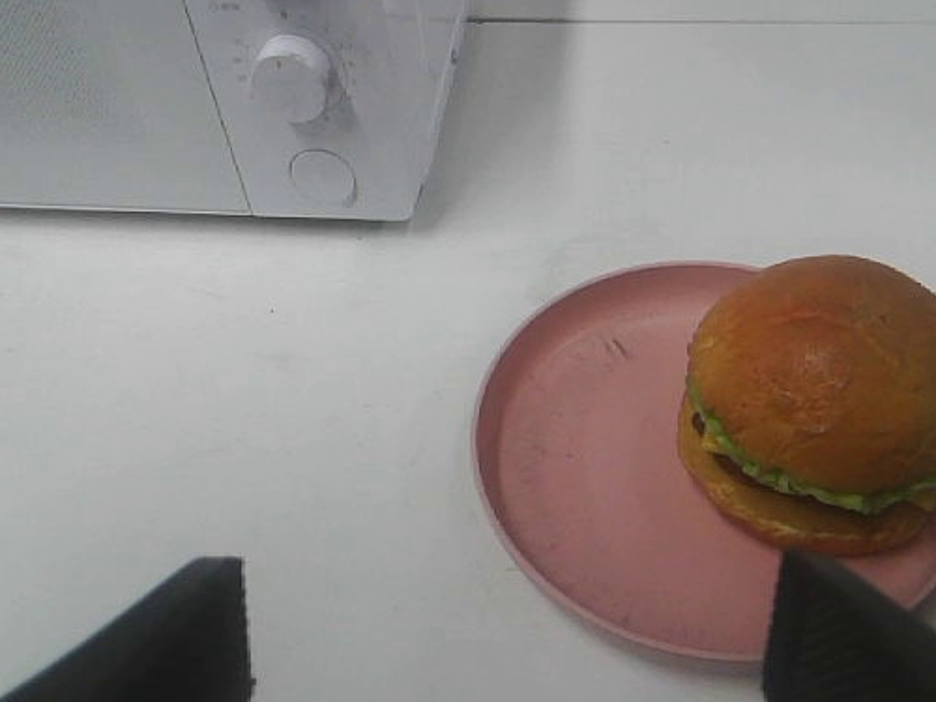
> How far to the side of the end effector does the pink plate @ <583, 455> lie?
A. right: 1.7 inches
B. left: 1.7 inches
A.
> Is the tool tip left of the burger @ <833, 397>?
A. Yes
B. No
A.
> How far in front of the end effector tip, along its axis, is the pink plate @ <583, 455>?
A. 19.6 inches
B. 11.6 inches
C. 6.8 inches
B.
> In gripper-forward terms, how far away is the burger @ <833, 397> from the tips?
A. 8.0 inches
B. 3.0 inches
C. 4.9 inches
A.
